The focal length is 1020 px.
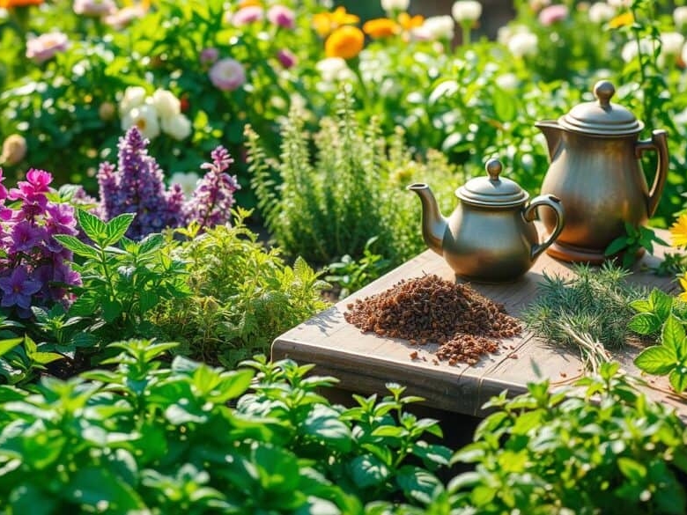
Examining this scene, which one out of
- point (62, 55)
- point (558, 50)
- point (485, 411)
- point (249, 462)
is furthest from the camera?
point (558, 50)

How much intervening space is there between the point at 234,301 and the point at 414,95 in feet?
6.89

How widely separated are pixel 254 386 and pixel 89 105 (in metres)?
2.77

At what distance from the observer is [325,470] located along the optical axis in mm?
1966

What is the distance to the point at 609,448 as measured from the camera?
1.75 meters

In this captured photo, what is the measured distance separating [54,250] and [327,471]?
115cm

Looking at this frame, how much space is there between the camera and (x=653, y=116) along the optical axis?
388 centimetres

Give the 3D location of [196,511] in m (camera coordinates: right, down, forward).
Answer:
(-0.23, 0.39, 1.56)

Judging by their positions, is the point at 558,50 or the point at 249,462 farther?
the point at 558,50

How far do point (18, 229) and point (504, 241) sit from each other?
132 centimetres

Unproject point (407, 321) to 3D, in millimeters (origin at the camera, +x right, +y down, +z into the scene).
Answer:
(160, 161, 2559)

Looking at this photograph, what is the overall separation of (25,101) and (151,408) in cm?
318

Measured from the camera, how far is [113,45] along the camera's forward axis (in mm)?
4540

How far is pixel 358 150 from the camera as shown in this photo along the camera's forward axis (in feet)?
12.3

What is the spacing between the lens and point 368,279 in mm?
3428

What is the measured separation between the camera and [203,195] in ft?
10.8

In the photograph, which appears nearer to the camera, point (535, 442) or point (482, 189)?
point (535, 442)

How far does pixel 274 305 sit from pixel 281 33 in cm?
271

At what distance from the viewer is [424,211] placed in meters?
2.92

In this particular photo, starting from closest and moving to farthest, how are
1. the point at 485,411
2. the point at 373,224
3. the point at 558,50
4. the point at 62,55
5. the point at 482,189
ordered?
the point at 485,411, the point at 482,189, the point at 373,224, the point at 62,55, the point at 558,50

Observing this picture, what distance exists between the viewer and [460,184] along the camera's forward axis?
3.79m

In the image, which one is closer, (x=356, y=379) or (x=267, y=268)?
(x=356, y=379)

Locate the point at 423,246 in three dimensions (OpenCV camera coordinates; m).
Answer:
(0.28, -0.04, 3.61)
